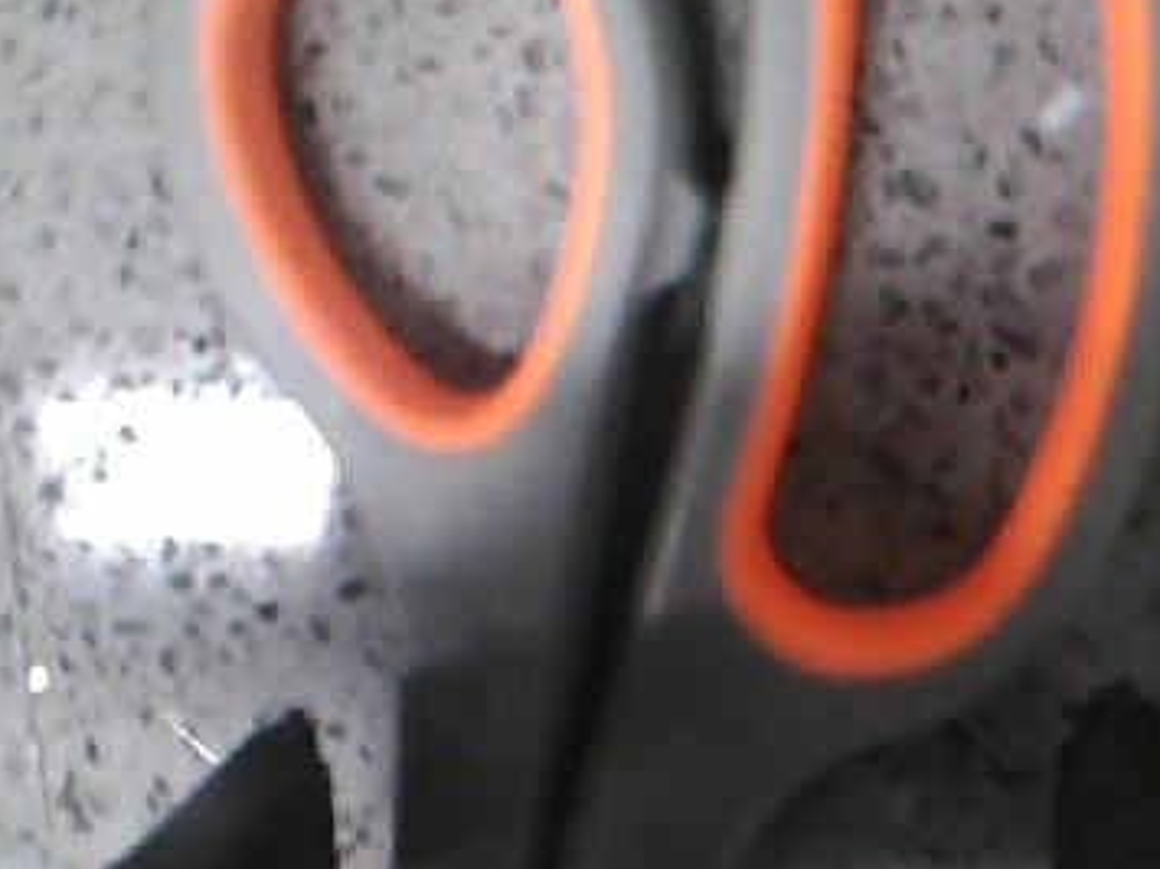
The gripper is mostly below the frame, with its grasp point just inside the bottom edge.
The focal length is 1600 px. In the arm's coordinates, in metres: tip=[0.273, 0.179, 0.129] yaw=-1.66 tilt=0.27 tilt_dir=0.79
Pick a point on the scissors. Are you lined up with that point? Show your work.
Scissors: at (664, 396)
Where the gripper would land: (731, 799)
Gap right in the picture ≈ -0.006 m
Gap up in the picture ≈ 0.031 m
Picture right, in the arm's axes = (cos(yaw), sin(yaw)) = (cos(-1.66), sin(-1.66)) = (-0.089, -0.996)
Picture up, in the arm's axes = (-sin(yaw), cos(yaw)) = (0.996, -0.089)
Move = gap right · picture right + gap up · picture up = -0.006 · (-0.089, -0.996) + 0.031 · (0.996, -0.089) = (0.031, 0.003) m
Goal = tip + move = (0.273, 0.179) + (0.031, 0.003) = (0.304, 0.182) m
Length of the move = √(0.031² + 0.003²) = 0.031 m
Lined up (within 0.02 m)? 0.031 ≥ 0.02, so no
